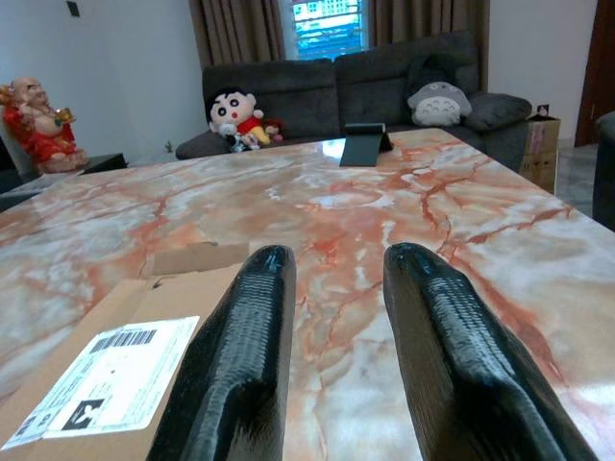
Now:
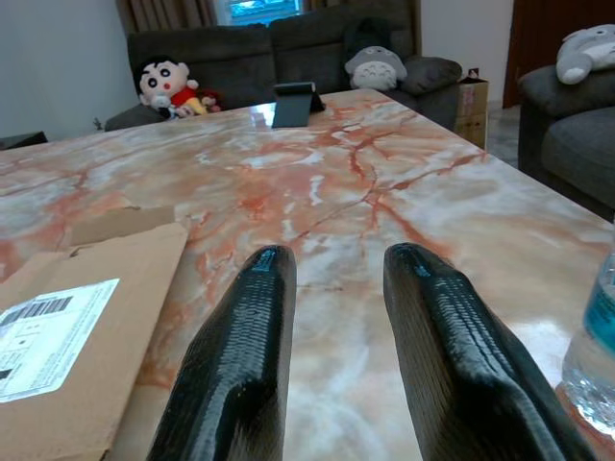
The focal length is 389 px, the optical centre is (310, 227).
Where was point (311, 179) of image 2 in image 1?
[383, 224]
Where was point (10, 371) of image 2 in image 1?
[102, 401]
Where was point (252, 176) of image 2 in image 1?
[322, 216]
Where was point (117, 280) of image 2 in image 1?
[197, 318]
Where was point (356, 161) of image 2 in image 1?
[428, 208]
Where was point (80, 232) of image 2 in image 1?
[161, 263]
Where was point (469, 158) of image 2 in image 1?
[552, 213]
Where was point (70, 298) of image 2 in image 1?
[154, 331]
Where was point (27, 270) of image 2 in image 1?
[114, 296]
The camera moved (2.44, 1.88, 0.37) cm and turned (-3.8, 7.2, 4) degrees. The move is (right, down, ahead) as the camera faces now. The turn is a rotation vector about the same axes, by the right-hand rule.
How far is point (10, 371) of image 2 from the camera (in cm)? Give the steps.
Same point in image 1: (102, 401)
Lens distortion: small
Corrected for the turn = (102, 401) rotated by (3.8, -7.2, -4) degrees = (55, 399)
Parallax in x = 55 - 10 = 45 px
Pixels from centre = 55 - 310 = -255 px
Depth = (focal length × move right - pixels from centre × move ahead) / parallax = (389 × 2.44 - (-255) × 0.37) / 45 = (949.16 - (-94.35)) / 45 = 1043.51 / 45 = 23.2 cm
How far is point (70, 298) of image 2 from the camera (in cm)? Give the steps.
Same point in image 1: (154, 331)
Lens distortion: small
Corrected for the turn = (154, 331) rotated by (3.8, -7.2, -4) degrees = (105, 322)
Parallax in x = 105 - 70 = 35 px
Pixels from centre = 105 - 310 = -205 px
Depth = (focal length × move right - pixels from centre × move ahead) / parallax = (389 × 2.44 - (-205) × 0.37) / 35 = (949.16 - (-75.85)) / 35 = 1025.01 / 35 = 29.3 cm
